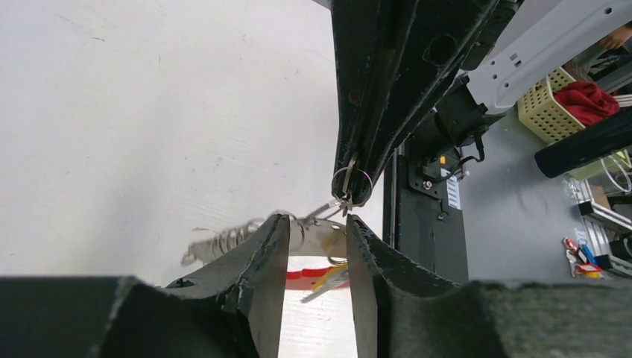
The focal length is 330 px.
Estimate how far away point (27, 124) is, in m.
0.314
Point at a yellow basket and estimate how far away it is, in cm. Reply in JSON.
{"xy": [545, 117], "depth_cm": 75.1}
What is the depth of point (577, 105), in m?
0.801
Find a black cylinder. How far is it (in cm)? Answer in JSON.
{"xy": [602, 138], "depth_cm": 64.2}
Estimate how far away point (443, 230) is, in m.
0.511
